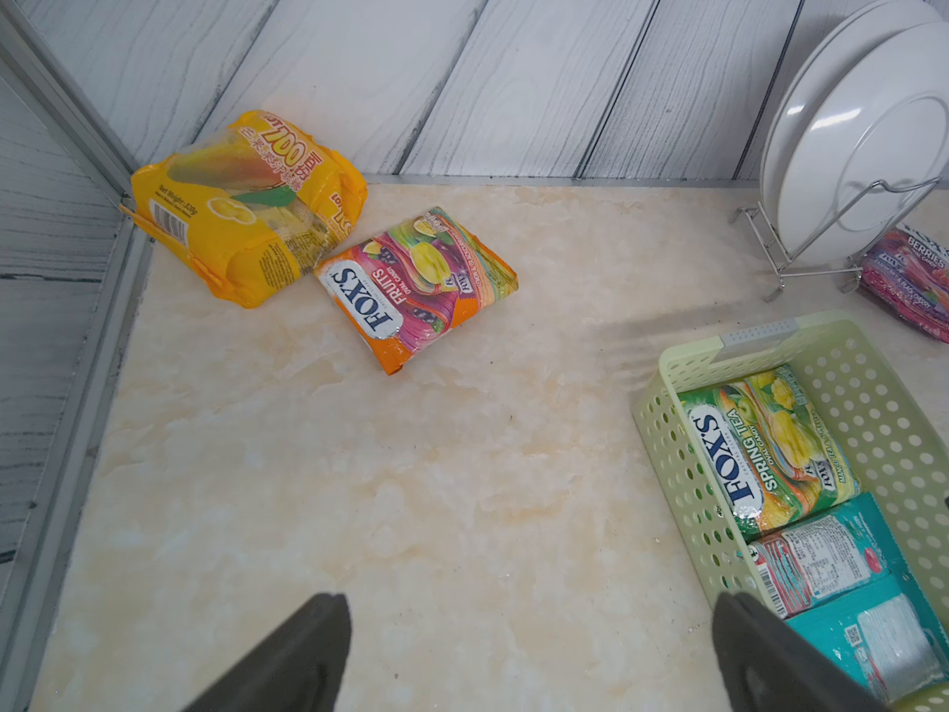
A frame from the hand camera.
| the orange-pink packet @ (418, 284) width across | 14.9 cm |
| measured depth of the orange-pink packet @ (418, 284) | 38.0 cm |
